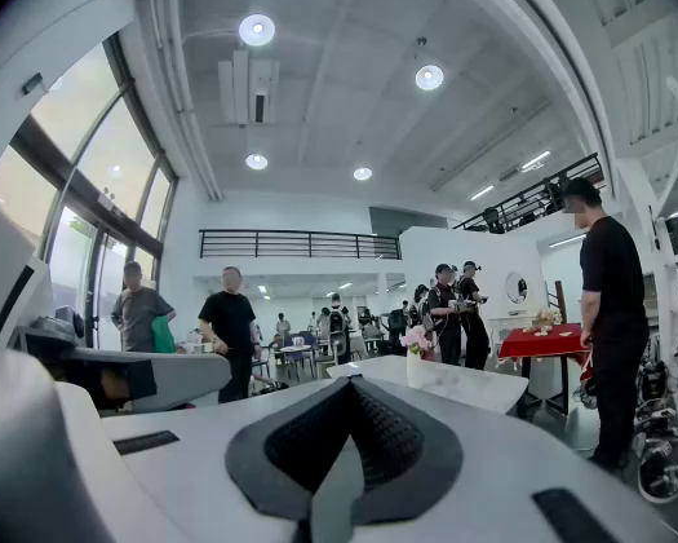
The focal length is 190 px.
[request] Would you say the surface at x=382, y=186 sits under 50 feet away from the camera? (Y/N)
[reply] Y
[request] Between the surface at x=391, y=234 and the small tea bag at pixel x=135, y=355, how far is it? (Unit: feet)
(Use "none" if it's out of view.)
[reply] none
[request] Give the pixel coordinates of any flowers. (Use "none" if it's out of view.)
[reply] x=420, y=338
